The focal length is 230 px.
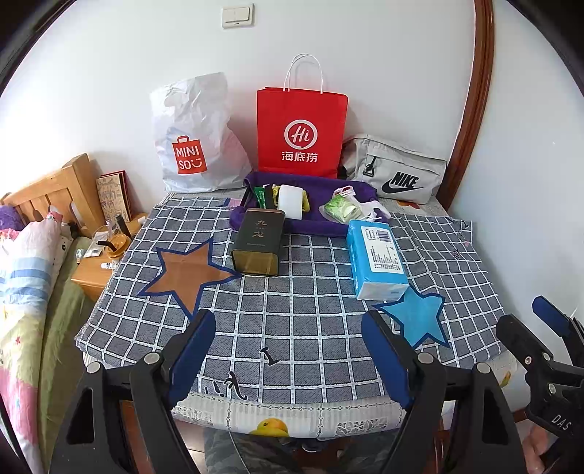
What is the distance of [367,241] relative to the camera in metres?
0.399

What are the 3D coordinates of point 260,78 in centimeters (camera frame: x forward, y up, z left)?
(49.8, 50.4, 8.0)

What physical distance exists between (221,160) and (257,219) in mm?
213

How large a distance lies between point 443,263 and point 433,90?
22.93 inches

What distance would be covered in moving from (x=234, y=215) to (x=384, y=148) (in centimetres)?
44.9

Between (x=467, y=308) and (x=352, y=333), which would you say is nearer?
(x=352, y=333)

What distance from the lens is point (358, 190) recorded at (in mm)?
602

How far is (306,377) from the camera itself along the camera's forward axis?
28.1 centimetres

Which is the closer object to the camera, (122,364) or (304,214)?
(122,364)

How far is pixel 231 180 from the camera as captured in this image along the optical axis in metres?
0.566

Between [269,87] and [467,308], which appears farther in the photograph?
[269,87]

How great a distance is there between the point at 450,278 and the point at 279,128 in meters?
0.559

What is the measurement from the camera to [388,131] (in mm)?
613

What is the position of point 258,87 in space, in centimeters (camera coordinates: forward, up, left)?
(51.8, 48.3, 8.6)

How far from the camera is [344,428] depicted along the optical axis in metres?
0.232

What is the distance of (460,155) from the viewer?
0.600 m

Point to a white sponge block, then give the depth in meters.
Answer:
(291, 201), 0.479 meters

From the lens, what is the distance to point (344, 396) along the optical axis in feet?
0.849
